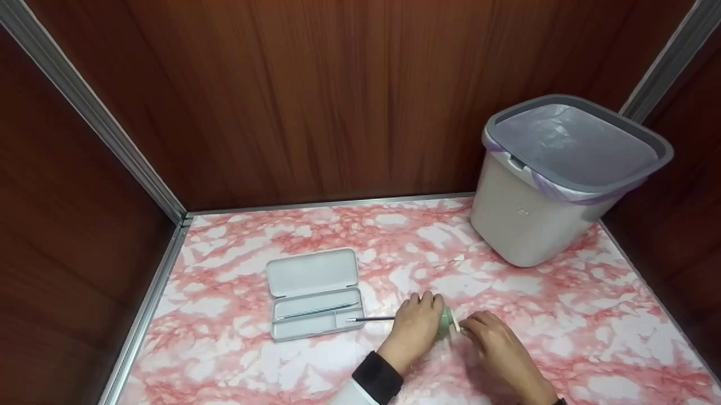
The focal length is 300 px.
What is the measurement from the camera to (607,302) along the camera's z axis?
63.2 cm

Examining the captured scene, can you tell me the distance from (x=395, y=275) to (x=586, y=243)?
47.9 cm

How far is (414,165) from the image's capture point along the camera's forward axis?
0.810 m

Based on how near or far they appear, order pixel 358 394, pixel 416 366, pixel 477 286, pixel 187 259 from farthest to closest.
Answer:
pixel 187 259 → pixel 477 286 → pixel 416 366 → pixel 358 394

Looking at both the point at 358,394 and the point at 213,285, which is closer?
the point at 358,394

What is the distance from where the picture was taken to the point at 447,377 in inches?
22.06

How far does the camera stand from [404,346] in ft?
1.570

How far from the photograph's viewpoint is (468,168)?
2.727 feet

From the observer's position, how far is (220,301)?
0.690 m

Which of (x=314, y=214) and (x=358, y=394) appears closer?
(x=358, y=394)

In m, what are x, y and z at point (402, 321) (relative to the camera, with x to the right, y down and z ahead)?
(0.084, 0.206, 0.524)

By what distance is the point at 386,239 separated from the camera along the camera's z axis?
772 mm

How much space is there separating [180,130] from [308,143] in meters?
0.295

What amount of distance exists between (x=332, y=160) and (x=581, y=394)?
0.701 meters

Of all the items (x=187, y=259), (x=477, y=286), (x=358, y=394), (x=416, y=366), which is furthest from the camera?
(x=187, y=259)

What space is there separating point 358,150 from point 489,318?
478mm

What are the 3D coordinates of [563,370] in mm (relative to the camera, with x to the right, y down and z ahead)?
(392, 310, 556)

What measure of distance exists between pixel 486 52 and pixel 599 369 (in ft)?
2.109

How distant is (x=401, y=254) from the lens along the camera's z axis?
2.434 ft

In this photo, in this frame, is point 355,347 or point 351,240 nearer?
point 355,347

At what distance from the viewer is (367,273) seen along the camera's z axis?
27.98 inches

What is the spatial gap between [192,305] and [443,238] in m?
0.627

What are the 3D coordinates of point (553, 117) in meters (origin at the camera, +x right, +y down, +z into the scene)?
(0.436, -0.192, 0.649)
